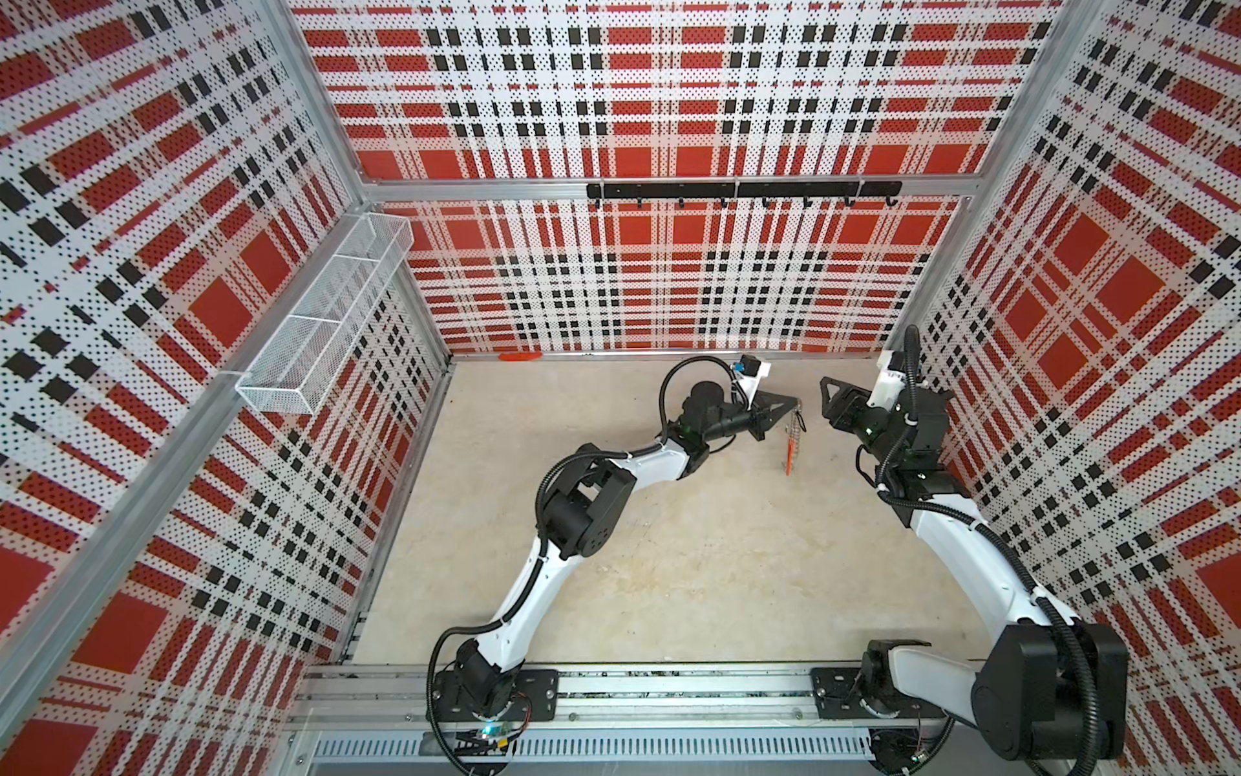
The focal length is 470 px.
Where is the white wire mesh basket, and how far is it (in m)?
(296, 368), 0.703 m
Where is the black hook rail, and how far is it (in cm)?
(764, 191), 90.8 cm
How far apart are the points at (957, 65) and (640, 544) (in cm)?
99.4
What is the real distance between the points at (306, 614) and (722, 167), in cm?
107.8
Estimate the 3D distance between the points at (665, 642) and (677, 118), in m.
0.916
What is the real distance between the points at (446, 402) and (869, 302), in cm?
107.1
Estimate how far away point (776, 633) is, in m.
0.819
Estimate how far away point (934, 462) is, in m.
0.628
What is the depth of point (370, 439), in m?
0.973
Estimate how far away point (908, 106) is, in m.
0.826
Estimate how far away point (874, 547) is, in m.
0.905
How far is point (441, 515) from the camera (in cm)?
93.5
